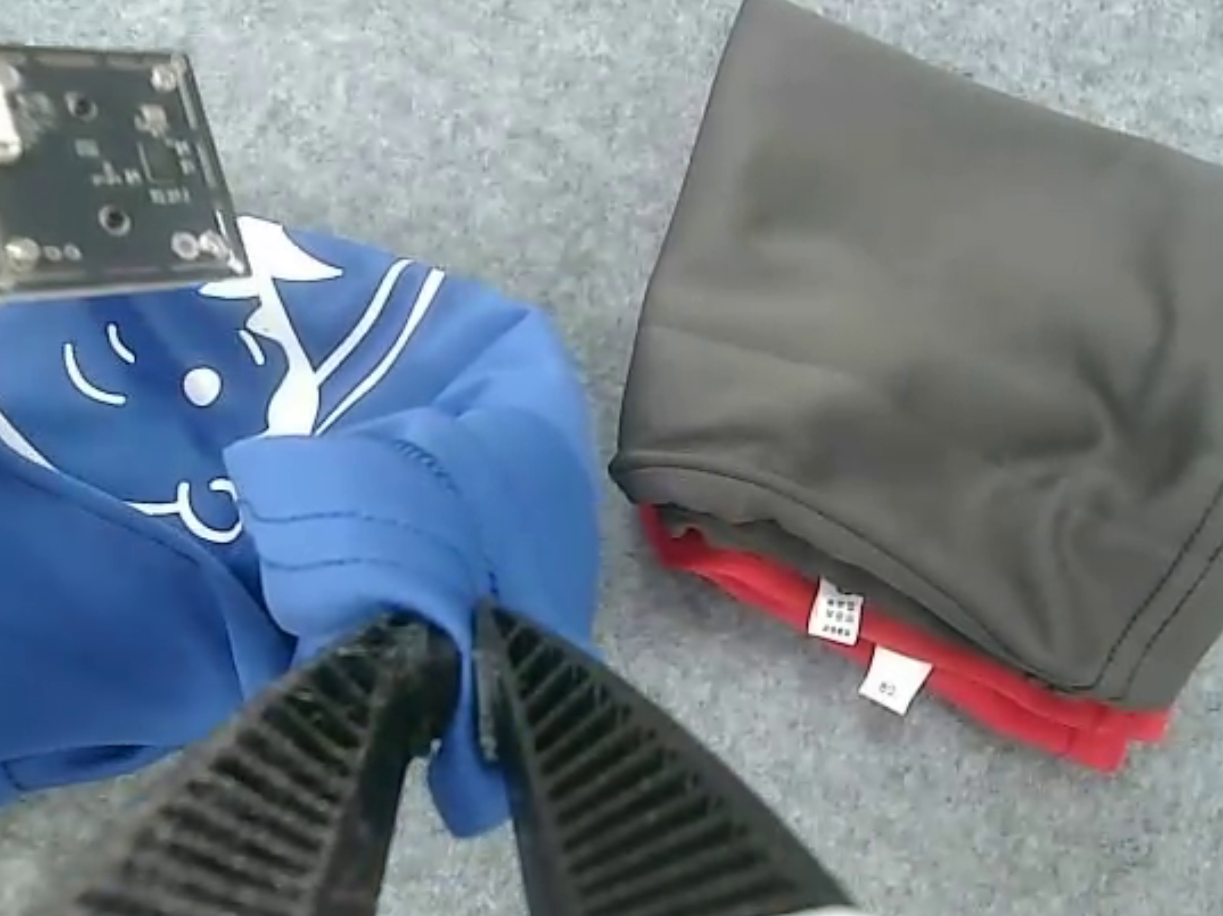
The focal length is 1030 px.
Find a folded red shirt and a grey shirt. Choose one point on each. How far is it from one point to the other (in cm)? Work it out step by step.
Folded red shirt: at (994, 684), depth ≈ 28.0 cm
Grey shirt: at (944, 386), depth ≈ 26.1 cm
Offset in the image plane ≈ 8.1 cm
Depth offset = 28.0 - 26.1 = 1.9 cm
Total distance = sqrt(offset in the image plane^2 + depth offset^2) = sqrt(8.1^2 + 1.9^2) = 8.3 cm
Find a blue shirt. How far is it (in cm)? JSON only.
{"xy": [33, 591], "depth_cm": 24.4}
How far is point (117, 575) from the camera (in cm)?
24.6
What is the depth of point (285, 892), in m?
0.086
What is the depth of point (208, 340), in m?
0.252
